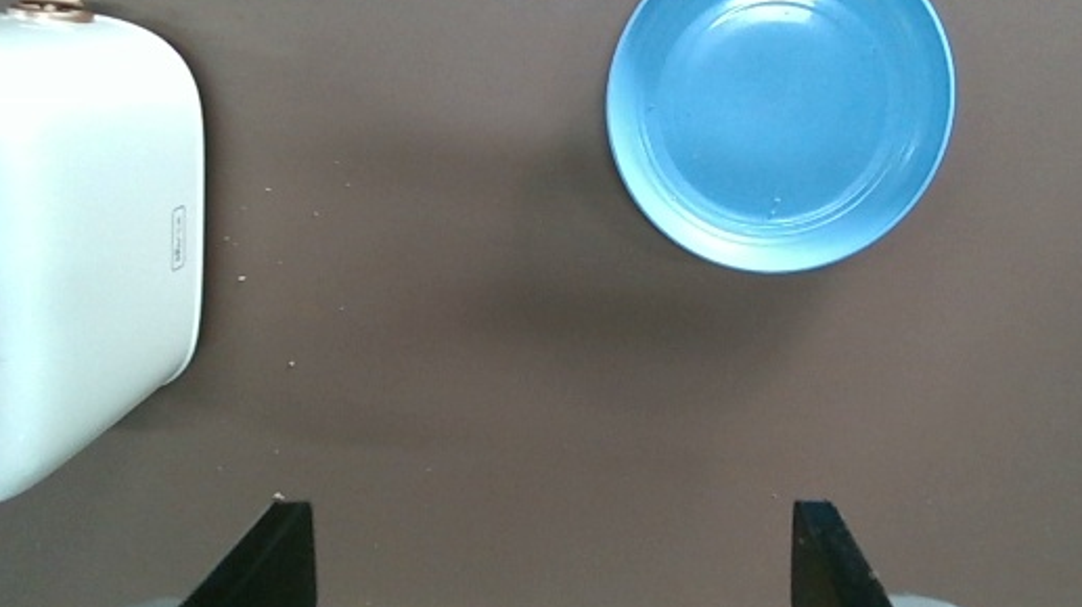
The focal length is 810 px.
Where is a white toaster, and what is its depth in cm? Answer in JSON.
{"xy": [68, 130], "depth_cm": 36.3}
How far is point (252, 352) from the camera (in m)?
0.529
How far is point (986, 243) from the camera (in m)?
0.506
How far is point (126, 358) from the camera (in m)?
0.431
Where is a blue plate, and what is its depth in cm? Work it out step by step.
Location: (779, 103)
Edge pixels: (607, 99), (953, 99)
Size in pixels = 953 − 607 = 346 px
Physical size ≈ 19.6 cm
Distance from the camera = focal length × physical size ÷ size in pixels = 810 × 19.6 ÷ 346 = 45.9 cm
